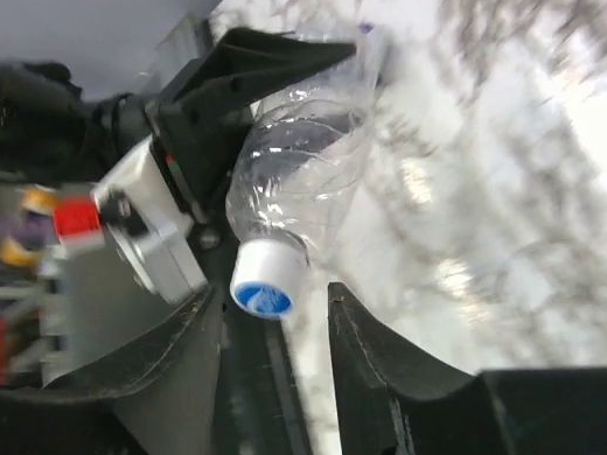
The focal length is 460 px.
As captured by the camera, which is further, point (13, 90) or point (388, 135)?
point (388, 135)

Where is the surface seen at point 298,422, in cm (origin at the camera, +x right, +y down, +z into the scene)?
(-0.6, 21.3, 49.6)

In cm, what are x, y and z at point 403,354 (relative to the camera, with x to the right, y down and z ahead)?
(1.9, 2.4, 8.7)

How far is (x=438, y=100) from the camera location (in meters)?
0.440

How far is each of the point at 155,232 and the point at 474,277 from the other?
0.286 m

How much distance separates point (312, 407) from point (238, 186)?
1.120 ft

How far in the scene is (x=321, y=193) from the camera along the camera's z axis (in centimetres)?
21.7

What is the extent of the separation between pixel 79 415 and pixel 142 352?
4.1 cm

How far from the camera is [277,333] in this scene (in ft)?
1.749

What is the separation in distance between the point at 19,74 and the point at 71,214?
0.101 metres

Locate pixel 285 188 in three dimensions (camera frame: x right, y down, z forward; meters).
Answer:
(-0.008, -0.018, 0.212)

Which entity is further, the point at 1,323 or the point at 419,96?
the point at 1,323

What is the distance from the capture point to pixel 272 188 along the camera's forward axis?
0.213 m

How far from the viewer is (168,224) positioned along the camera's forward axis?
0.216 metres

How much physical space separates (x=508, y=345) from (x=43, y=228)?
855 mm

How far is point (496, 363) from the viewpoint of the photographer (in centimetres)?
37.5

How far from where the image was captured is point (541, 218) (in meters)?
0.369

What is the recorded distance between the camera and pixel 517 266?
0.375 m

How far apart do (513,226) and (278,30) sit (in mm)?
392

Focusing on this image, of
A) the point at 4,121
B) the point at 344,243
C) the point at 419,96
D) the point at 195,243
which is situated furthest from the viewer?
the point at 195,243

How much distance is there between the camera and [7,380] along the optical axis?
1.003 m

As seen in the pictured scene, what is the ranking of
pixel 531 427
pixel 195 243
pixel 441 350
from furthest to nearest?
pixel 195 243 > pixel 441 350 > pixel 531 427
